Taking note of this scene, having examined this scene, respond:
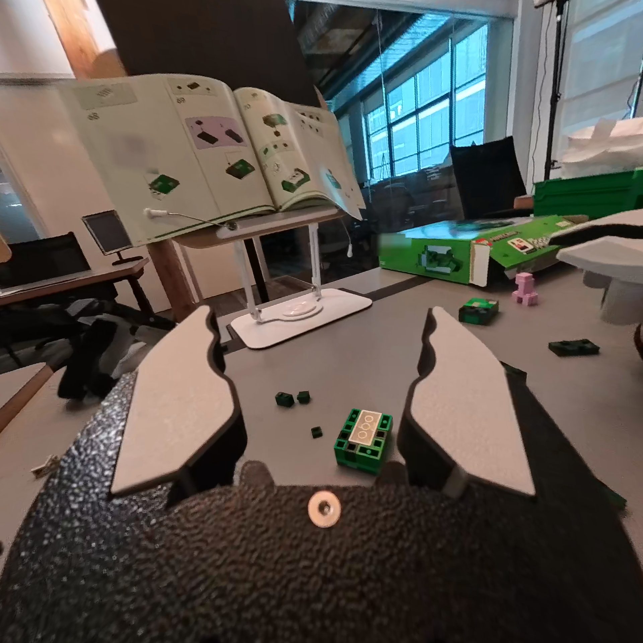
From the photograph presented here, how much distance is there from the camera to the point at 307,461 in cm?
19.9

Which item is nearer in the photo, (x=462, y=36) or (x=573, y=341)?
(x=573, y=341)

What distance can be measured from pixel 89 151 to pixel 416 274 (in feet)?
1.79

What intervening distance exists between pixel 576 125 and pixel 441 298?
4.50 m

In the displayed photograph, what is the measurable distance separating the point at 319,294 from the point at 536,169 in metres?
4.41

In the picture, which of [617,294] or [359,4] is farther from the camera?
[359,4]

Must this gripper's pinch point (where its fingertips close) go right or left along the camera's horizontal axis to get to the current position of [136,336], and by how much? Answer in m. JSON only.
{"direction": "left", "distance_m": 0.260}

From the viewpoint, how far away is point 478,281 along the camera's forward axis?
1.425 feet

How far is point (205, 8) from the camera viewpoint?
363mm

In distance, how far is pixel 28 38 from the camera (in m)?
2.36

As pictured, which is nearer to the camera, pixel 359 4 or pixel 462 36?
pixel 359 4

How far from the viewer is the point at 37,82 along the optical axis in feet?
8.11

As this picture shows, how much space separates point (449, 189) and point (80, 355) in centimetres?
449.4

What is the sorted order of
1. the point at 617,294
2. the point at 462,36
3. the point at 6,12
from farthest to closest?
the point at 462,36 > the point at 6,12 > the point at 617,294

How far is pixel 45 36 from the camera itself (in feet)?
7.87

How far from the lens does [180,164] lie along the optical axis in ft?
1.05

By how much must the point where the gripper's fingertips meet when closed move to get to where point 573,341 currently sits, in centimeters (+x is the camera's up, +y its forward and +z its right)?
(-2.8, 11.7, 24.3)

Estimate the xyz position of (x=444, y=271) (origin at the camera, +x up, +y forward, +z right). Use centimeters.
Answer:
(9.3, 50.2, 22.9)

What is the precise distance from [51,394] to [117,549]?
0.47 m

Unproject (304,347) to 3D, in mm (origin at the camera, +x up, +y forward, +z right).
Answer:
(-35, 366, -23)

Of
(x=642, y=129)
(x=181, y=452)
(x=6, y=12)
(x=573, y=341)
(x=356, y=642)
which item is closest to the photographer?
(x=356, y=642)

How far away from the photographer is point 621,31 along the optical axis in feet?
8.80

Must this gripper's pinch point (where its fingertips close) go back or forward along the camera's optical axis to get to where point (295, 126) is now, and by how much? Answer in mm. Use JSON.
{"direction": "forward", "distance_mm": 260}

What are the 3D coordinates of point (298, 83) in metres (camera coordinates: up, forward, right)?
(0.393, 0.447, -0.037)

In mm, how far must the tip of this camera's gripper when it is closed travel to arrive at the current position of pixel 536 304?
358

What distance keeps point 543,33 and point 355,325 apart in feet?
16.06

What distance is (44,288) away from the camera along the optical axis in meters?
1.22
